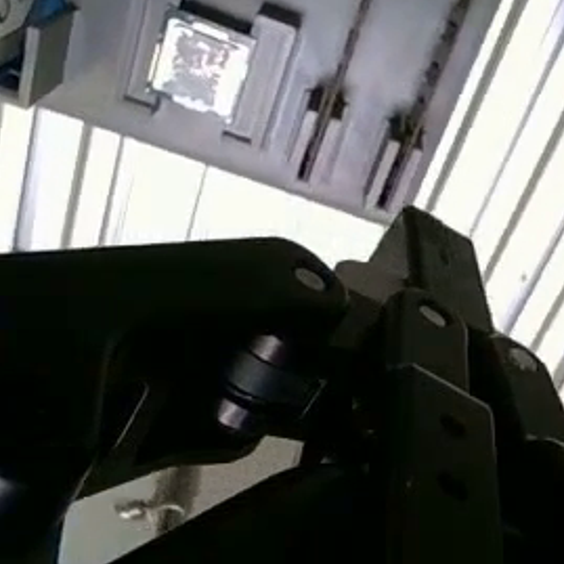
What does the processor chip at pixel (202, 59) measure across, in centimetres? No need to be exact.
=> 4
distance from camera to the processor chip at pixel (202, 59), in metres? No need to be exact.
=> 0.33
